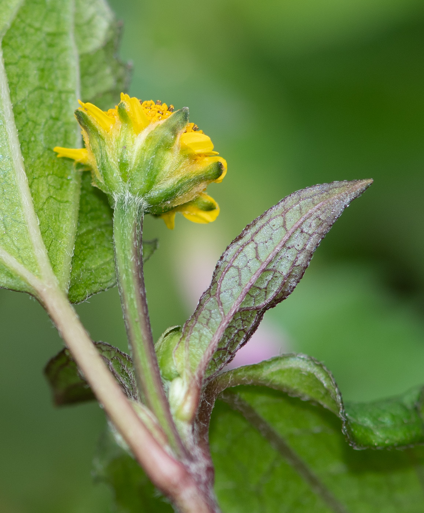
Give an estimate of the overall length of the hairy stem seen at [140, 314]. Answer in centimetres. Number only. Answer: 1.4
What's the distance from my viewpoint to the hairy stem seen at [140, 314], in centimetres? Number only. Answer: 4.1
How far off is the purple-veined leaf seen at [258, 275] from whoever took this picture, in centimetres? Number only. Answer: 4.3
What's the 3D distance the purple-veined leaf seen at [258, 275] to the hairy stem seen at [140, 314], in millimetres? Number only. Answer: 7
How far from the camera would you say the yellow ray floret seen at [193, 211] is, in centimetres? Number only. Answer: 5.1
